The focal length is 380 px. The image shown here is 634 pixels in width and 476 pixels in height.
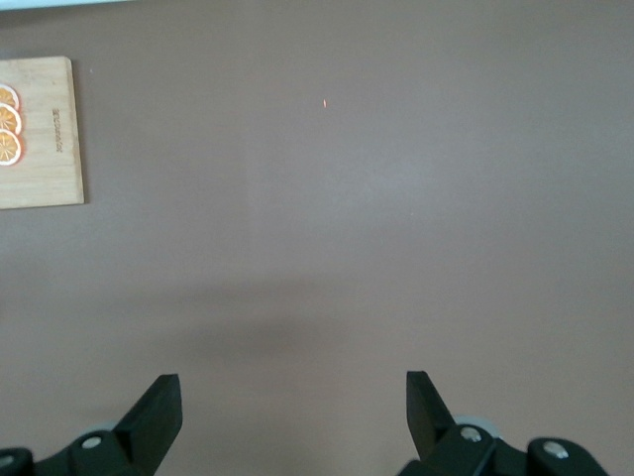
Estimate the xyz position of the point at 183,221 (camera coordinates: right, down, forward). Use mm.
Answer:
(-228, -30, 644)

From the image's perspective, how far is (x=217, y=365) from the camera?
65.6 cm

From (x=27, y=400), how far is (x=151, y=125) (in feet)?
1.725

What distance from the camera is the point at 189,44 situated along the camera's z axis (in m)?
0.627

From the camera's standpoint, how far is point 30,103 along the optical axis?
619mm

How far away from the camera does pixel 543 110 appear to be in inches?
24.50

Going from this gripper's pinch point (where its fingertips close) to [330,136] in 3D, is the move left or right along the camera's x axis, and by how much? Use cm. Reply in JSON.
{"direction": "right", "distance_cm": 2.9}

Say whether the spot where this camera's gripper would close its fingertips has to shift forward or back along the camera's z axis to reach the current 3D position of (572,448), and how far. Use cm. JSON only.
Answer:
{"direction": "back", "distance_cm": 6.9}

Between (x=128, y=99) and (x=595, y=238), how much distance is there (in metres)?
0.812

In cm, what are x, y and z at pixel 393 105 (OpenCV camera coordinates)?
(12.2, -21.9, 62.7)

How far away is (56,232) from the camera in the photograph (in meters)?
0.648

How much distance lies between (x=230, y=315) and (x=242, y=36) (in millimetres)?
464

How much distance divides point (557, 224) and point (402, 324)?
1.003ft

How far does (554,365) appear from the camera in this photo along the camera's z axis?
0.645m

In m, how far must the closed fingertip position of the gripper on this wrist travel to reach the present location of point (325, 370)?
0.516

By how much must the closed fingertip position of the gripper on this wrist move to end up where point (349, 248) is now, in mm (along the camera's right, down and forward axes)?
(60, -45, 477)

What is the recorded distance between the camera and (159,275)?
2.131 feet

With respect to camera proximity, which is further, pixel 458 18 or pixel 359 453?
pixel 359 453

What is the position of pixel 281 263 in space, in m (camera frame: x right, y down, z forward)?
(-0.063, 0.040, 0.644)

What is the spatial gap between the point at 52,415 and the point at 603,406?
3.123 ft

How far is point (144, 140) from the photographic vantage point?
637mm

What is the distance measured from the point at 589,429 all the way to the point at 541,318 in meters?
0.211

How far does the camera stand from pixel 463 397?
2.134 ft
